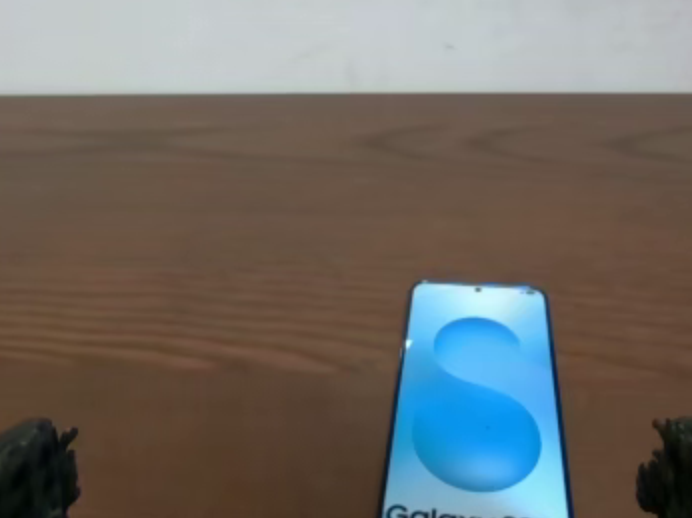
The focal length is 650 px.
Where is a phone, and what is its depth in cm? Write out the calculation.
Pixel: (477, 489)
Edge pixels: (393, 419), (562, 431)
Size in pixels = √((562 - 393)² + (431 - 419)²) = 169 px
Physical size ≈ 7.3 cm
Distance = focal length × physical size / size in pixels = 650 × 7.3 / 169 = 28.1 cm
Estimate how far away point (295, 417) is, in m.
0.30
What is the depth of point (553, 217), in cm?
43.2
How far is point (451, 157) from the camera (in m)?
0.50
